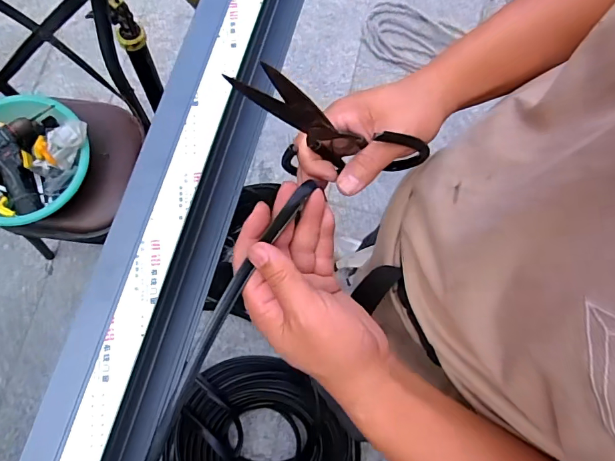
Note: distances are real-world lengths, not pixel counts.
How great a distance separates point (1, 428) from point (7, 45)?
136.1 centimetres

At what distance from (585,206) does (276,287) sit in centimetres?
18.9

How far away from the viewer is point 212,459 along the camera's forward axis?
119.8 cm

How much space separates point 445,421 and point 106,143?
0.994m

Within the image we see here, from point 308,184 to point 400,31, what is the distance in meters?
1.585

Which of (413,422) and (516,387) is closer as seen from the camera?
(516,387)

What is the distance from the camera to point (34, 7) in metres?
1.621

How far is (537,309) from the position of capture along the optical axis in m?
0.252

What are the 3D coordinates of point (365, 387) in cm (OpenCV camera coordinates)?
(4.1, 11.3, 30.7)

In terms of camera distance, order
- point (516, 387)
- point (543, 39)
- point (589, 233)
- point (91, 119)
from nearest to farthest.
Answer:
point (589, 233) < point (516, 387) < point (543, 39) < point (91, 119)

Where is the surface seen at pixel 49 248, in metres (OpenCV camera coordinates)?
(-0.877, 0.061, 1.352)

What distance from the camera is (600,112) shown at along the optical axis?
25.7cm

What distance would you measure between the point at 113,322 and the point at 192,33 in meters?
0.235

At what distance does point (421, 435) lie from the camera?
0.310m

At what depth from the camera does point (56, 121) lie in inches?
38.23

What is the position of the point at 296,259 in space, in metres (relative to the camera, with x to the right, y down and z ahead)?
(-0.010, 0.024, 0.349)

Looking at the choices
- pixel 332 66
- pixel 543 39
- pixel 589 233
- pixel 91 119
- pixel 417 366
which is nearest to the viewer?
pixel 589 233

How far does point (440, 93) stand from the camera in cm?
38.5

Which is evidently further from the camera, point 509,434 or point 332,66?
point 332,66

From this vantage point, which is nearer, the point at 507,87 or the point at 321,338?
the point at 321,338

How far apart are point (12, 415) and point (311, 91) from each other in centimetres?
151.3

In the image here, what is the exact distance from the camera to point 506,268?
27.7 centimetres

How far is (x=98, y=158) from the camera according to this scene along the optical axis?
1.004 m
